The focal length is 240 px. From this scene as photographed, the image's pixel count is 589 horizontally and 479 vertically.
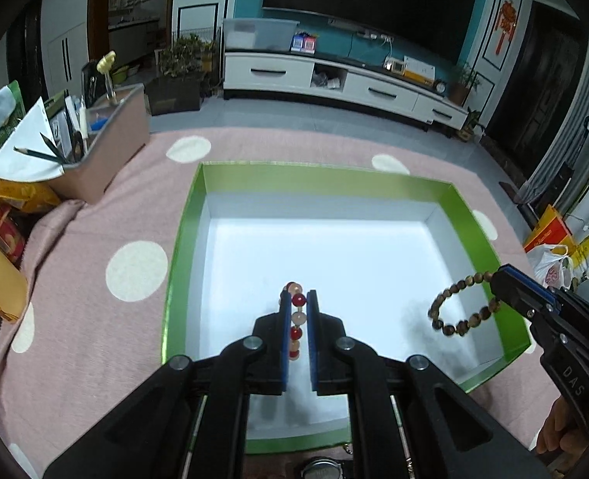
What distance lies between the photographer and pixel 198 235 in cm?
18.6

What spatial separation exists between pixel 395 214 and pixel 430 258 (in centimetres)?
6.9

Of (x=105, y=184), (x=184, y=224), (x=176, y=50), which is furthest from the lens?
(x=176, y=50)

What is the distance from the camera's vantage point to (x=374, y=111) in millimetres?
1587

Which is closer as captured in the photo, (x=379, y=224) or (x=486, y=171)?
(x=379, y=224)

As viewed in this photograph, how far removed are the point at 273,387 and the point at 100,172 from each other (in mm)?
324

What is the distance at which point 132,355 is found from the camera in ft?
0.48

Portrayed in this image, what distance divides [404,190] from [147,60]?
3732 mm

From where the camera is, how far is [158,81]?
1.14m

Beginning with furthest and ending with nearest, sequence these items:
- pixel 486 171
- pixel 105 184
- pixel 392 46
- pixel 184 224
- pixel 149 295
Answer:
pixel 486 171 → pixel 392 46 → pixel 105 184 → pixel 149 295 → pixel 184 224

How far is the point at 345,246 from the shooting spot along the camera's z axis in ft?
0.80

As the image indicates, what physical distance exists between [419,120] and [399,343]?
201.3cm

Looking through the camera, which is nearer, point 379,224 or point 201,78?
point 379,224

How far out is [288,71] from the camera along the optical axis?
130.3 cm

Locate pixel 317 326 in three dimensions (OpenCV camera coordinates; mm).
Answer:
(9, 34, 89)

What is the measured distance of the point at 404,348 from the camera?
18.2cm

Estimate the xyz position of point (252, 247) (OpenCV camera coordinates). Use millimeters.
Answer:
(-41, 7, 227)

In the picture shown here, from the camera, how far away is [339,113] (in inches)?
60.32

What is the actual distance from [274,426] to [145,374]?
109mm

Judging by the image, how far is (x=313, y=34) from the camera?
4.115 feet

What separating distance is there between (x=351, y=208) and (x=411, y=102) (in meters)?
1.81

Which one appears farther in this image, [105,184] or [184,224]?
[105,184]

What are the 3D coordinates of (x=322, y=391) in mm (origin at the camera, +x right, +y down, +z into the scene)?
(9, 49, 66)
